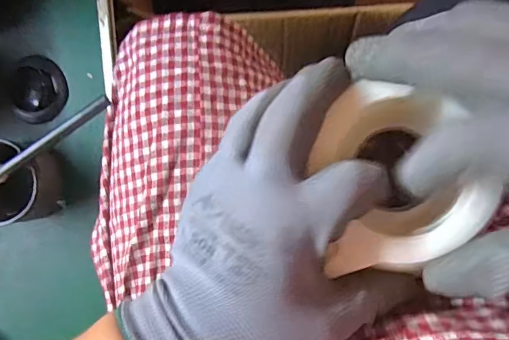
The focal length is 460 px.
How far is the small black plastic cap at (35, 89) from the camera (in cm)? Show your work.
Edge pixels: (39, 55), (39, 124)
Physical size ≈ 6.6 cm
Apparent size = 124 − 55 = 69 px
Depth = focal length × physical size / apparent size = 460 × 6.6 / 69 = 44.0 cm
